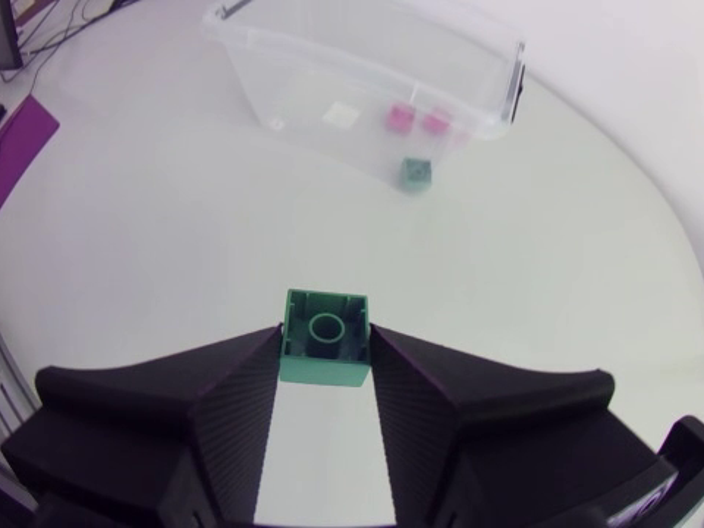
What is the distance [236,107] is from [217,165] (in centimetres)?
9.6

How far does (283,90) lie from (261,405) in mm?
315

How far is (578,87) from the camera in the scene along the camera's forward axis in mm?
435

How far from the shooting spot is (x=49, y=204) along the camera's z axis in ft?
1.10

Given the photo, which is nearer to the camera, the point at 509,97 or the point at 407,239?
the point at 509,97

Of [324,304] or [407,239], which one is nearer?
[324,304]

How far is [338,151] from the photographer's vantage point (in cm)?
38.5

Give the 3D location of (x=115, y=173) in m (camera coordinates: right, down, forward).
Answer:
(-0.320, -0.120, 0.358)

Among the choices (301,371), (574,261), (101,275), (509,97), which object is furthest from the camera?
(574,261)

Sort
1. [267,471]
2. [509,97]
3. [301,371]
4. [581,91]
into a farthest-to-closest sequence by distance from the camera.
[581,91] → [267,471] → [509,97] → [301,371]

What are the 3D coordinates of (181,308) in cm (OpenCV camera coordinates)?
(-18.0, 5.0, 32.0)

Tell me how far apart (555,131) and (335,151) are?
0.36 metres

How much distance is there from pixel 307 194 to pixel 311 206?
1.6 cm

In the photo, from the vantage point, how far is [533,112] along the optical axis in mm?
443

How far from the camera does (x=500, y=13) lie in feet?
1.35

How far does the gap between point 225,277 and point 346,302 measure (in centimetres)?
25.3

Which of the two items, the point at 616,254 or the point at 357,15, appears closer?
the point at 357,15

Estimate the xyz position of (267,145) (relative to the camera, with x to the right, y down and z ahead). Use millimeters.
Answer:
(-103, -145, 383)

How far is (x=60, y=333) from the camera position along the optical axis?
292mm

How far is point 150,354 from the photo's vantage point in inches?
11.90

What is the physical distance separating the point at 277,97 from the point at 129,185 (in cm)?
22.6

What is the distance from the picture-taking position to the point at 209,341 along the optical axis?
0.31 m

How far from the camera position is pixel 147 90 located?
40.4 centimetres
